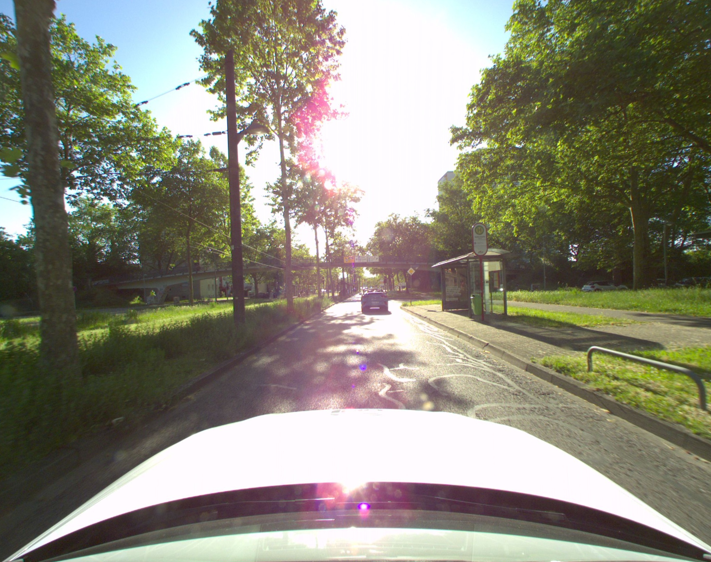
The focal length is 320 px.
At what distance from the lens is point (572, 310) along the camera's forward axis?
13.2 m

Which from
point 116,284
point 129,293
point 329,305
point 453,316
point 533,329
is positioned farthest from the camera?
point 129,293

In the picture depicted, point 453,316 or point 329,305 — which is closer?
point 453,316

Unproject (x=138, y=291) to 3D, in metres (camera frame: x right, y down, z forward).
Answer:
(-39.34, 1.99, 57.75)

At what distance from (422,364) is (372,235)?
2479 inches

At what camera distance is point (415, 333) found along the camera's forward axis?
10361mm

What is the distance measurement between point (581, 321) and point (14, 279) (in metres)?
55.2

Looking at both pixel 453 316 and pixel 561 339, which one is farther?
pixel 453 316

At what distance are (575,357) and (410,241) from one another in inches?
2144

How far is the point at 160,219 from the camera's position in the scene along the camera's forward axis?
2396cm

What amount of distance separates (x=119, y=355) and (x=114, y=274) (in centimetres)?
6063

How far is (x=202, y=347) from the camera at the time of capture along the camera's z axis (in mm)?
7870

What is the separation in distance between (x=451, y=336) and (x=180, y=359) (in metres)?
7.26

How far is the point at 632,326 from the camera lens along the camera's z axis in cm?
851

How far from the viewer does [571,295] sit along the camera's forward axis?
1710 cm

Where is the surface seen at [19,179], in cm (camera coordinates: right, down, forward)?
(-401, -119, 381)

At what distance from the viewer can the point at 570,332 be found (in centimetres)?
813

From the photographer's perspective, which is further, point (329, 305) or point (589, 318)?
point (329, 305)

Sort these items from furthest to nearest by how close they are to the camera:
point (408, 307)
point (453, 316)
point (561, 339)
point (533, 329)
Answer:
1. point (408, 307)
2. point (453, 316)
3. point (533, 329)
4. point (561, 339)

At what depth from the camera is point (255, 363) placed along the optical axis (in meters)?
6.54

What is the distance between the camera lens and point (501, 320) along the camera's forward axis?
11.1 m

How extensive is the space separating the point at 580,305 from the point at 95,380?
57.5ft

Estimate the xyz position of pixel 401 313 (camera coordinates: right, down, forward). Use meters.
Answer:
(2.77, 1.88, 19.08)
